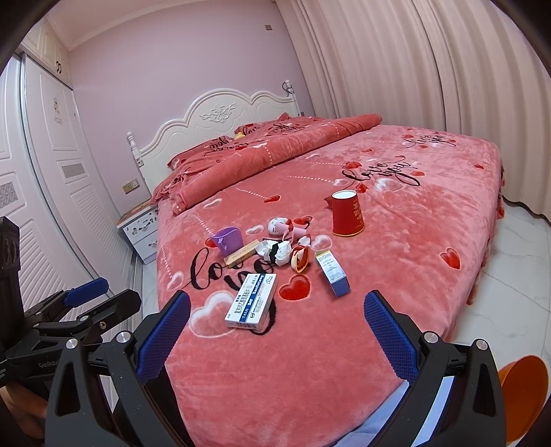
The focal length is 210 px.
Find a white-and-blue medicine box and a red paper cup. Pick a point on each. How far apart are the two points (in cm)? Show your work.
White-and-blue medicine box: pixel (252, 301), depth: about 32.1 cm
Red paper cup: pixel (347, 214), depth: about 40.0 cm
Difference in the image plane: about 22.8 cm
Depth difference = 40.0 - 32.1 = 7.9 cm
Distance = sqrt(difference in the image plane^2 + depth difference^2) = sqrt(22.8^2 + 7.9^2) = 24.1 cm
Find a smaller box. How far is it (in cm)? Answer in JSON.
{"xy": [332, 272], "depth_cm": 29.8}
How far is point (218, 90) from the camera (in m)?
1.76
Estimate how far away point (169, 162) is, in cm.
180.0
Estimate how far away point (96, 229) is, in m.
1.09
